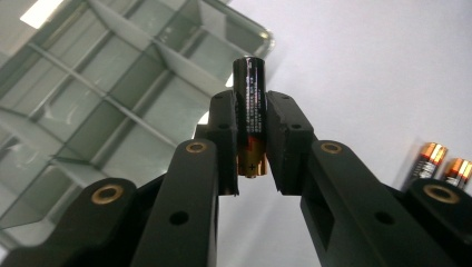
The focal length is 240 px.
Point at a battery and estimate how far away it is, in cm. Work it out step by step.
Position in the image: (248, 66)
Edges: (248, 57), (253, 177)
Apparent span = sqrt((253 - 248)**2 + (177 - 57)**2) = 120 px
Actual span ~ 5.3 cm
Depth = focal length * actual span / apparent span = 240 * 5.3 / 120 = 10.6 cm
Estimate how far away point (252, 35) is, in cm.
17.2
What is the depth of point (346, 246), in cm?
5.7
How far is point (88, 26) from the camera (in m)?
0.20
